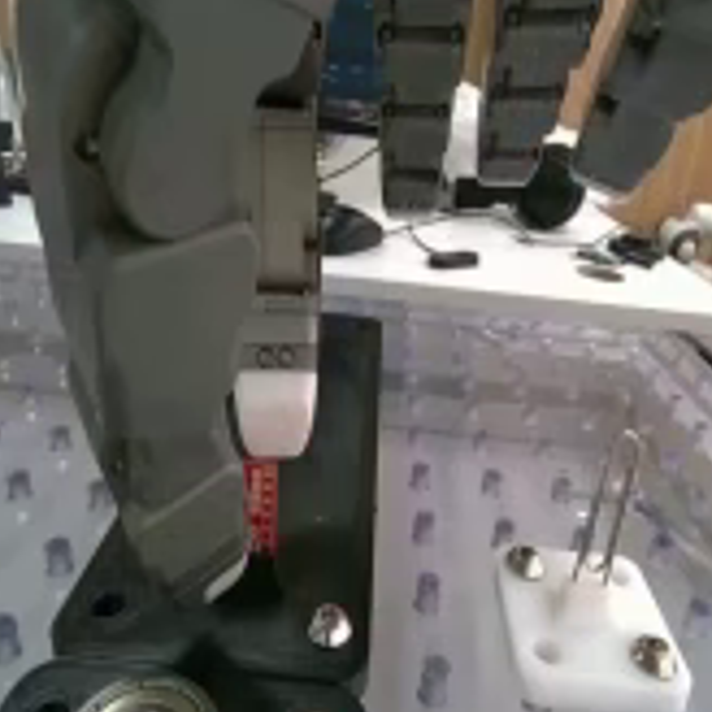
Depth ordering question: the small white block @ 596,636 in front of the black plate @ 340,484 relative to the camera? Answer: Yes
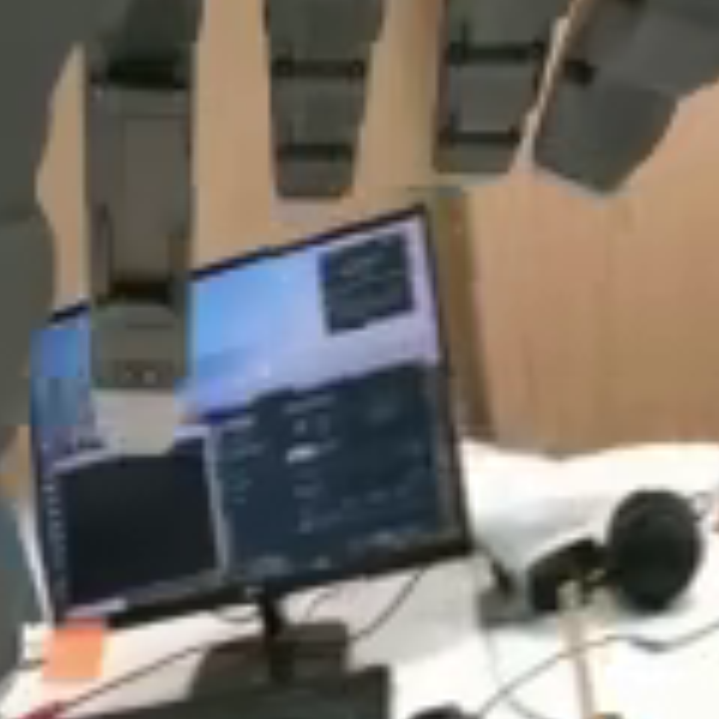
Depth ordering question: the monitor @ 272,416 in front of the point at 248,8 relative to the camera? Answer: Yes
